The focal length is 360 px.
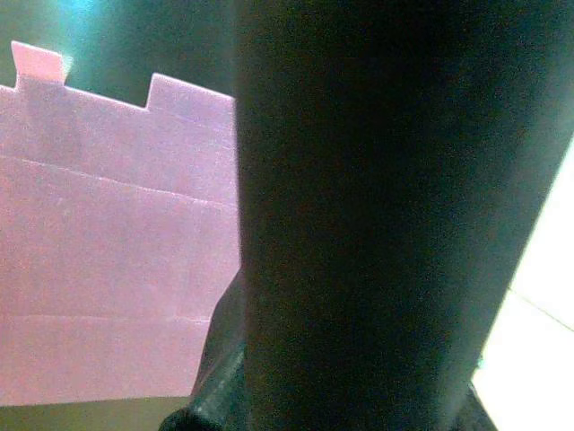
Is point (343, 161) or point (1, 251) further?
point (1, 251)

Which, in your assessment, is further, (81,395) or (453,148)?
(81,395)

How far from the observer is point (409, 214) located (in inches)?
2.00

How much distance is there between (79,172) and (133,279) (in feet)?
0.419

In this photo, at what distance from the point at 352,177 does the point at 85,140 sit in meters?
0.355

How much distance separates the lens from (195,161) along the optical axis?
37.9 centimetres

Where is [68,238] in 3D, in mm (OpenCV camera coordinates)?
(-219, 27, 363)

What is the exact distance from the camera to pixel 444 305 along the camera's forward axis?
54 mm

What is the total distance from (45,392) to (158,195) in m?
0.265

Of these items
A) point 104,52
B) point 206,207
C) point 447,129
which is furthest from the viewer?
point 206,207

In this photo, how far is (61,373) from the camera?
0.411 m

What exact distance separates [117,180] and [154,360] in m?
0.230

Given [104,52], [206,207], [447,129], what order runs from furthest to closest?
[206,207] > [104,52] > [447,129]

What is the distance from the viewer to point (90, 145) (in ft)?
1.123

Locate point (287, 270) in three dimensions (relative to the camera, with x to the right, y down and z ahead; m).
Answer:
(0.000, 0.009, 0.057)

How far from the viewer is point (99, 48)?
12.68 inches

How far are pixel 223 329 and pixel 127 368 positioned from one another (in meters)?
0.450

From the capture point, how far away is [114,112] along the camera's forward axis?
340 mm

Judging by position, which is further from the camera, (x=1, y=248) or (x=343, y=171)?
(x=1, y=248)

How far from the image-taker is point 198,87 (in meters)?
0.358

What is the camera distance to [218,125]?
375mm

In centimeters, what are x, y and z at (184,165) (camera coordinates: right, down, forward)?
(-10.7, -4.7, 37.6)

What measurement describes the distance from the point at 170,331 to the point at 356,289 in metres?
0.435
